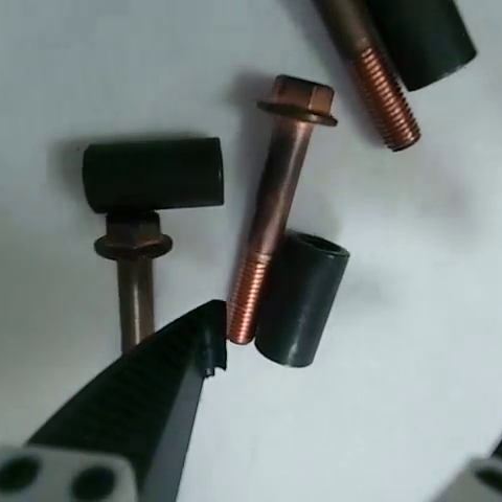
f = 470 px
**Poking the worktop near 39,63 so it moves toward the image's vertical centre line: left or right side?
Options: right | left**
left

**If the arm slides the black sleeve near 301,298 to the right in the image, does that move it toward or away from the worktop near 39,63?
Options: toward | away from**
away from

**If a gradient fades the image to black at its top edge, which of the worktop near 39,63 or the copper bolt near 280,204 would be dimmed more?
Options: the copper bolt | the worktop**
the worktop

